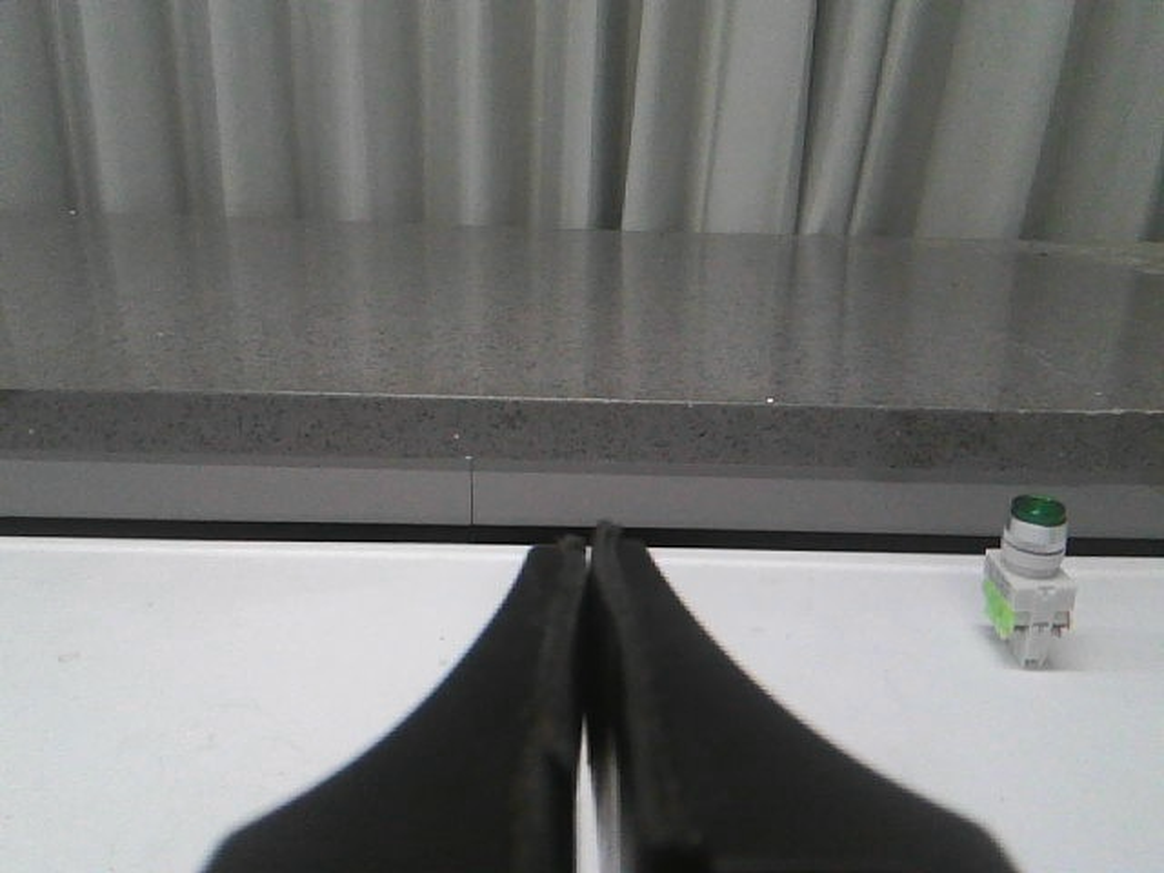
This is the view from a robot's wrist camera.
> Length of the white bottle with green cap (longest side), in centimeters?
8.5 centimeters
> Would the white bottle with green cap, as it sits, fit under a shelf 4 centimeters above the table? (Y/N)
N
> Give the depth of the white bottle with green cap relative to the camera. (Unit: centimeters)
43.0 centimeters
